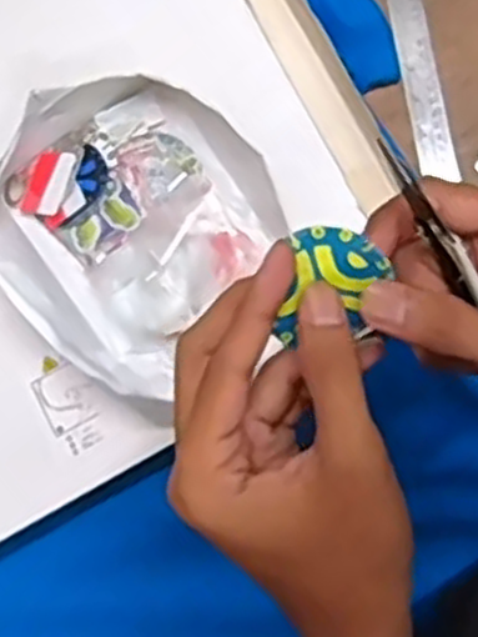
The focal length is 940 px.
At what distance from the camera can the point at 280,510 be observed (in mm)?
340

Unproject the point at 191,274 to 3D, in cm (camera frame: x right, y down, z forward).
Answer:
(-2.8, -2.7, 56.3)

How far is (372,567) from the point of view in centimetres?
34.2

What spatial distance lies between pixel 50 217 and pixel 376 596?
0.318 meters

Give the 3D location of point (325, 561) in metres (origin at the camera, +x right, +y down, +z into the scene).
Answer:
(0.031, 0.084, 0.342)

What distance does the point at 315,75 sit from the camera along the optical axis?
1.885ft

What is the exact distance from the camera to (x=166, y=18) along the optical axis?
59.9 centimetres

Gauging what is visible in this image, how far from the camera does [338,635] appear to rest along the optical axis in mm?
350

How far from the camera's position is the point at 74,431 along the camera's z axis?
1.924ft

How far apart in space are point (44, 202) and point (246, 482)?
286mm

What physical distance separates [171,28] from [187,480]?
352 mm

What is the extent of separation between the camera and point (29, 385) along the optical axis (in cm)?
59.1

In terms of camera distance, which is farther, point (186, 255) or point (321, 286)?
point (186, 255)

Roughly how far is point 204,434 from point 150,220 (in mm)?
252

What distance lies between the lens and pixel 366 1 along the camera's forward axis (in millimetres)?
735

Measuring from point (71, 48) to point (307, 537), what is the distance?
39.1cm

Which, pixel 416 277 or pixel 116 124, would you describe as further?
pixel 116 124

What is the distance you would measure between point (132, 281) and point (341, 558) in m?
0.265

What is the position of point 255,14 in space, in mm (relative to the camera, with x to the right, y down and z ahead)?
(9, -192, 582)

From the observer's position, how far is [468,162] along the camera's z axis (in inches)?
28.48

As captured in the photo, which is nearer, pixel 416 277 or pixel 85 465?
pixel 416 277
